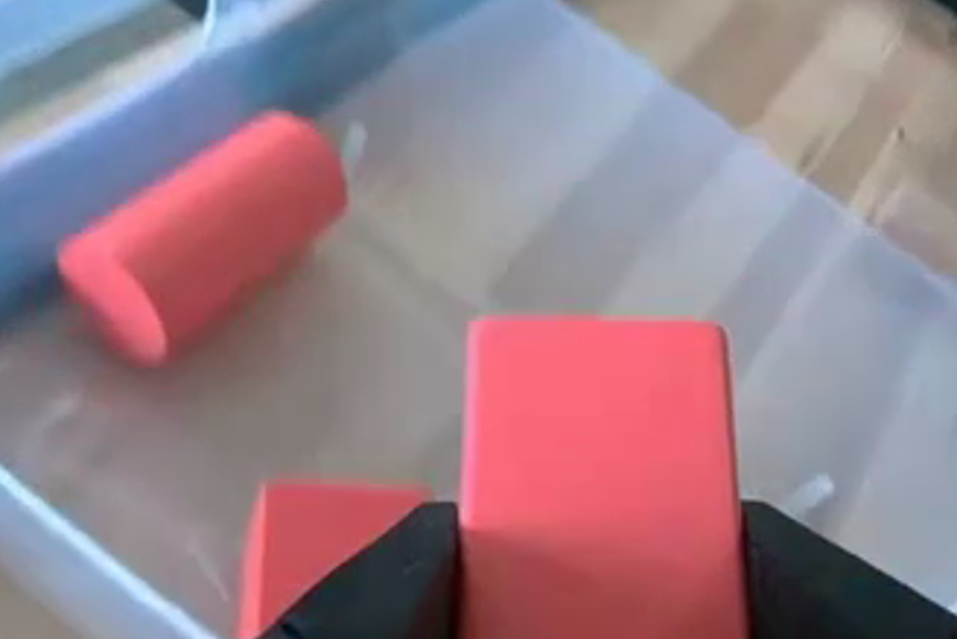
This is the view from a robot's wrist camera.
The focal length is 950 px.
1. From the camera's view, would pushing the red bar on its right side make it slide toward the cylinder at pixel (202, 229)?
yes
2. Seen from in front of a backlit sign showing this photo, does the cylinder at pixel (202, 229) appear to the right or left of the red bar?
left
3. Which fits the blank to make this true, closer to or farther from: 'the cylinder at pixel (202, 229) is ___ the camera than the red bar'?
farther from
